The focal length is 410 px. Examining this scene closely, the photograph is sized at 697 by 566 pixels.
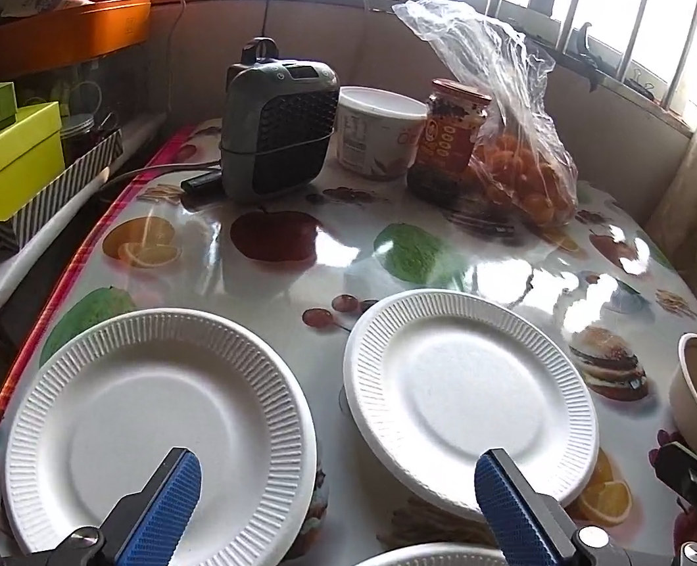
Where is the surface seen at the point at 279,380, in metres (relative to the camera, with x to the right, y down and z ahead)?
(-0.037, 0.051, 0.206)

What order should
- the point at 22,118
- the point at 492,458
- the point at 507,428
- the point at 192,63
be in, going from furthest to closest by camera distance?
the point at 192,63
the point at 22,118
the point at 507,428
the point at 492,458

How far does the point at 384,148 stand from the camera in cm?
44.1

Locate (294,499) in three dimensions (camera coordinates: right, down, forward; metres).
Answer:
(-0.024, 0.096, 0.162)

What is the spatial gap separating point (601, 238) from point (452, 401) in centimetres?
41.1

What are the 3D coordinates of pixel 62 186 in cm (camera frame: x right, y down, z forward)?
(-29.8, -11.6, 34.3)

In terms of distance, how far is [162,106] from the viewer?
0.59 meters

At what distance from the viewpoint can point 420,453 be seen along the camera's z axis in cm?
19.3

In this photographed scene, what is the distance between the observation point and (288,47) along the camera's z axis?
56.6cm

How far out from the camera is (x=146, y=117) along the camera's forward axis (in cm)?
57.0

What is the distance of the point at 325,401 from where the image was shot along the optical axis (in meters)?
0.23

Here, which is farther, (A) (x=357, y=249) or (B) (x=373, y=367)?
(A) (x=357, y=249)

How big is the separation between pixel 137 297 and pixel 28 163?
244 mm

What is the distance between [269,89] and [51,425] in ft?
0.93

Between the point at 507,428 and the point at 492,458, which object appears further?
the point at 507,428

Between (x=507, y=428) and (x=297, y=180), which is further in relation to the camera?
(x=297, y=180)

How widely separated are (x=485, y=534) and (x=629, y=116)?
2.594 feet

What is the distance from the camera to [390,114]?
409 mm

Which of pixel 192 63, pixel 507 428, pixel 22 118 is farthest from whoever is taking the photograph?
pixel 192 63

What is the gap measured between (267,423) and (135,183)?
0.33 metres

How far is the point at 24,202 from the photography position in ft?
1.07

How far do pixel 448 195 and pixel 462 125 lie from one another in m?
0.09

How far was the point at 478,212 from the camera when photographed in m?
0.45
